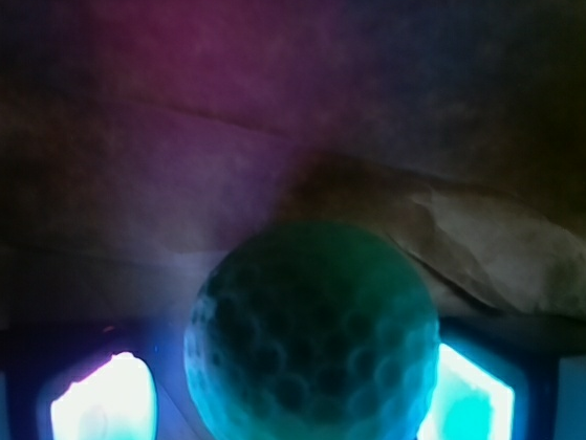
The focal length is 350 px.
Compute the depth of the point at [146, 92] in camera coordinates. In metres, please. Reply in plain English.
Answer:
The point at [146, 92] appears at a camera distance of 0.053m.
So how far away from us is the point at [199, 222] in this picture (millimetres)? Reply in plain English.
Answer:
The range from the camera to the point at [199, 222] is 66mm.
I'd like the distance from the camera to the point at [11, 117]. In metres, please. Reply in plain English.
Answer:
Looking through the camera, the point at [11, 117] is about 0.053m away.
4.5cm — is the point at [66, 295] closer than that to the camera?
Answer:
no
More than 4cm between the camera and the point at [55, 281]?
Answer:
yes
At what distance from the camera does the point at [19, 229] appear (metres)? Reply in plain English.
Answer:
The point at [19, 229] lies at roughly 0.063m from the camera.
